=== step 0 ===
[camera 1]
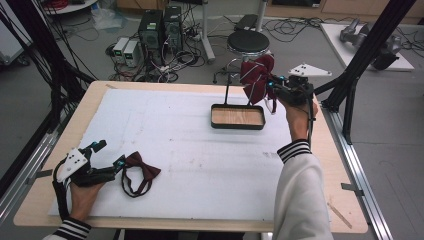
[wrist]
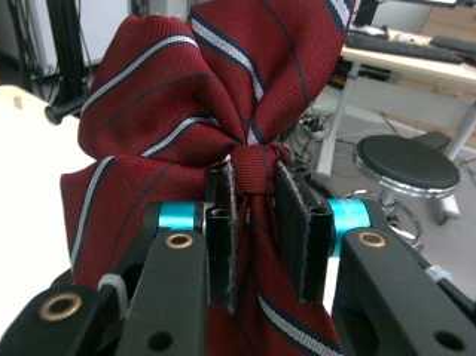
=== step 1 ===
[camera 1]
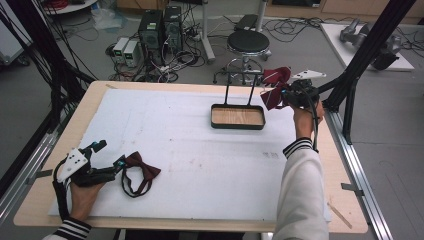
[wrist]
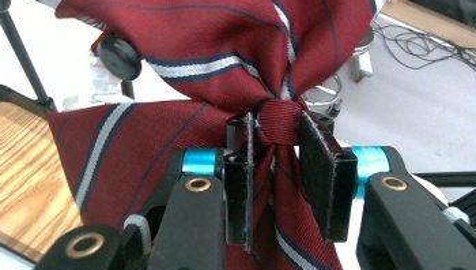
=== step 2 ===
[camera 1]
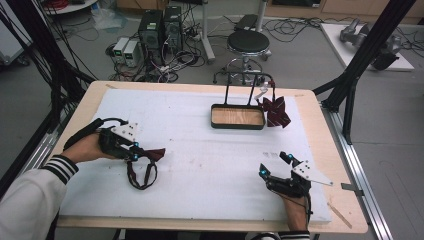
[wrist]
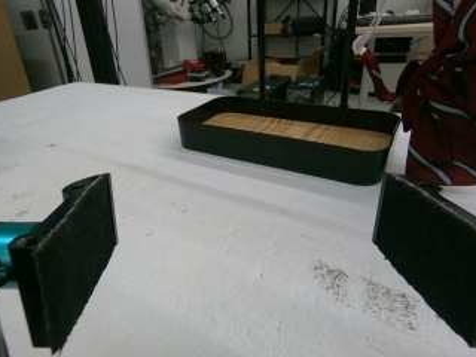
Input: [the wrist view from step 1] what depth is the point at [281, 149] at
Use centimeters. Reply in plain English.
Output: The point at [281, 149] appears at a camera distance of 9.1cm.
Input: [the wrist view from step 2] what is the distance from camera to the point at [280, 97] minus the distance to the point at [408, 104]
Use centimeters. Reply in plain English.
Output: From the viewpoint, the point at [280, 97] is farther than the point at [408, 104] by approximately 148.8cm.
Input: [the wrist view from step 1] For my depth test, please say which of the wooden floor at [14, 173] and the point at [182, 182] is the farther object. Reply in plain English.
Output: As for the wooden floor at [14, 173] and the point at [182, 182], the farther away is the wooden floor at [14, 173].
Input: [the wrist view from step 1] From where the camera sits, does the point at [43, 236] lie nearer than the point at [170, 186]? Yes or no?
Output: no
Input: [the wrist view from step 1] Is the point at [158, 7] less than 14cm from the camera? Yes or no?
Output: yes
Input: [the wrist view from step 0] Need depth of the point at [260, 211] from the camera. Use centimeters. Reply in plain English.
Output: The point at [260, 211] appears at a camera distance of 8.8cm.
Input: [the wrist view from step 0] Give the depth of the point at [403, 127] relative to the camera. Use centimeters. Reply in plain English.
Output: The point at [403, 127] has a depth from the camera of 230.0cm.
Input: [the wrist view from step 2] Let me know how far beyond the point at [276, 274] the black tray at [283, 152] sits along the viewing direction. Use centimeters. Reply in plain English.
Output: How much farther the black tray at [283, 152] is than the point at [276, 274] from the camera: 9.7cm.
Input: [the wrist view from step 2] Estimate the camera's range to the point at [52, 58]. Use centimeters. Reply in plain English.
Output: The camera sees the point at [52, 58] at a depth of 198.4cm.
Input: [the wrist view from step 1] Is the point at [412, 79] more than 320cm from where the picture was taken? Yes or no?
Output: no
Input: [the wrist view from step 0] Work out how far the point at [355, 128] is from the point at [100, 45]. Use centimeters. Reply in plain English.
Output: In the real scene, the point at [355, 128] and the point at [100, 45] are separated by 183.1cm, point to point.
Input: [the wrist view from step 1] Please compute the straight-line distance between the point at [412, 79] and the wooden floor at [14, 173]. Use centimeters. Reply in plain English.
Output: The straight-line distance between the point at [412, 79] and the wooden floor at [14, 173] is 190.8cm.
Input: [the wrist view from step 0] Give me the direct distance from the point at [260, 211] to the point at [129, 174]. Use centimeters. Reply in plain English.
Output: A string stretched from the point at [260, 211] to the point at [129, 174] would measure 3.8cm.
